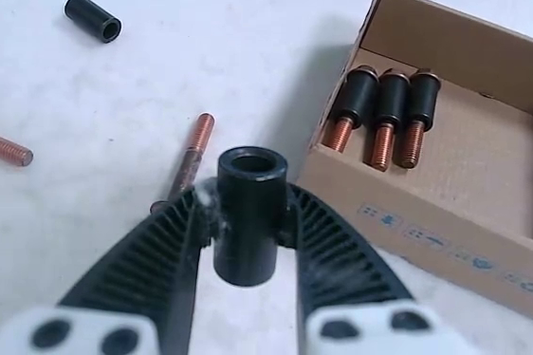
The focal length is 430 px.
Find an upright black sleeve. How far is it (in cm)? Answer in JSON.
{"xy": [251, 221], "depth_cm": 12.0}
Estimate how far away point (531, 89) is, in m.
0.260
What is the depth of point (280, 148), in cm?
23.5
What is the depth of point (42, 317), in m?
0.077
